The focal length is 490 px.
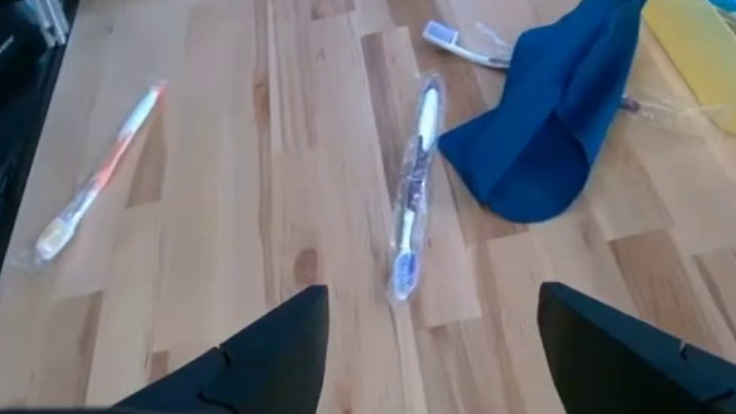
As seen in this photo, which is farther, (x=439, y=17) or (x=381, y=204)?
(x=439, y=17)

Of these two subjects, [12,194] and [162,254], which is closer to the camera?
[162,254]

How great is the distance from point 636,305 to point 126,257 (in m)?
0.359

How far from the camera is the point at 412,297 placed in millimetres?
311

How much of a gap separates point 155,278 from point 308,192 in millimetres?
128

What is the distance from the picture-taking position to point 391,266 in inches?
12.79

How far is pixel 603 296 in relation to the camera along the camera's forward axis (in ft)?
0.933

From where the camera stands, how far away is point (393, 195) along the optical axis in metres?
0.355

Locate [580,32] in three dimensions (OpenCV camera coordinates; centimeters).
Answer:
(15.3, -12.5, 34.1)

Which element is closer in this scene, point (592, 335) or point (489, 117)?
point (592, 335)

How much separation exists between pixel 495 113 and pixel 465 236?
97 mm

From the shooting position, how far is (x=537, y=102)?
1.100 feet

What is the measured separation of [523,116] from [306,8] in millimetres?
268

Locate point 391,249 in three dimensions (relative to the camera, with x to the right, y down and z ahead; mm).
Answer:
(17, 29, 332)

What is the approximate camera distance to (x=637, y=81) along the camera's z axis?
0.358 metres

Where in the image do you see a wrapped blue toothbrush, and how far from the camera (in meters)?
(415,188), 0.344 meters

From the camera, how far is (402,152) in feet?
1.225

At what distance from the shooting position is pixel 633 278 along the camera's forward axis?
28.6cm
